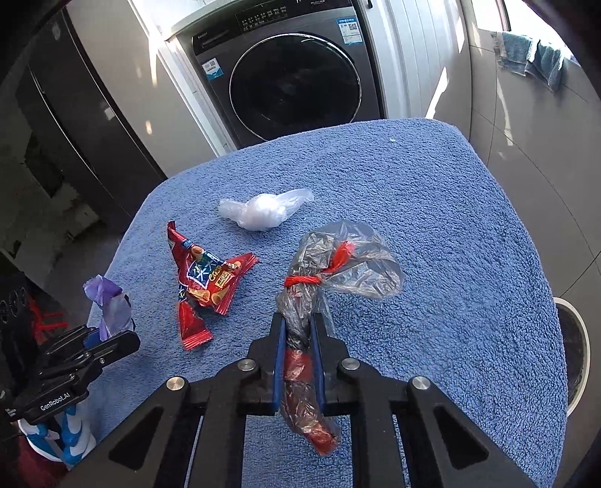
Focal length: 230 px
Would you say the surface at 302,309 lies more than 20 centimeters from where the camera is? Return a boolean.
false
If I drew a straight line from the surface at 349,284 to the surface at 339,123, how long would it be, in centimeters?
The Euclidean distance from the surface at 349,284 to the surface at 339,123 measures 83.3 centimeters.
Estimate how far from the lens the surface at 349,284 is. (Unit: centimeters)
In this image, the depth of the surface at 349,284 is roughly 11.8 centimeters.
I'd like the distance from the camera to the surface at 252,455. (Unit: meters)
The z-distance from the camera to the surface at 252,455 is 0.114 meters.
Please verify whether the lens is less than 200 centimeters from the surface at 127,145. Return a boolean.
true
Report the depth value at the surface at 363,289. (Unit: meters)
The camera is separated from the surface at 363,289 by 0.116 meters.
